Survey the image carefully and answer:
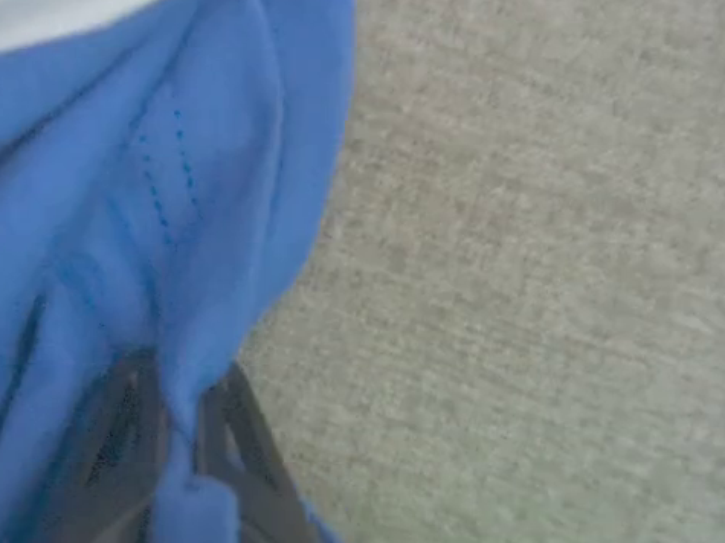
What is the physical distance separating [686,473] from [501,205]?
0.045 m

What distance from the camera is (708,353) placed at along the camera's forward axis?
0.123 meters

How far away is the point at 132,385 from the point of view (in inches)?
3.56

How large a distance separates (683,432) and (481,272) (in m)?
0.035

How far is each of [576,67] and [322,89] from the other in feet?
0.130

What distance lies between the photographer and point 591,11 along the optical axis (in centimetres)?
12.8

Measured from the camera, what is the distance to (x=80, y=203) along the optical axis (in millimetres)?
103

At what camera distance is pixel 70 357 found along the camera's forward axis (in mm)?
97

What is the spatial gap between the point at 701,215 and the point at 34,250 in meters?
0.096

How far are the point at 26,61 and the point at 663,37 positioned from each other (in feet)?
0.310

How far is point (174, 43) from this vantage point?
11.1 cm

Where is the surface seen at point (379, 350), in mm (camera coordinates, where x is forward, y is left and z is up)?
(113, -2, -11)

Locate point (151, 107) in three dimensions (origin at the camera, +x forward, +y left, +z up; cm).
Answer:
(11.1, 3.1, 2.5)

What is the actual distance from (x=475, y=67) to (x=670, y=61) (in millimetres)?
29

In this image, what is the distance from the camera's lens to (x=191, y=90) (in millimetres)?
111

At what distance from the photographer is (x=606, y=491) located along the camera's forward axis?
4.61 inches

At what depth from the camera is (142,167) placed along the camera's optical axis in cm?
10.9

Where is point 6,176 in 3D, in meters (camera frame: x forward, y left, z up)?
(0.100, 0.049, 0.014)
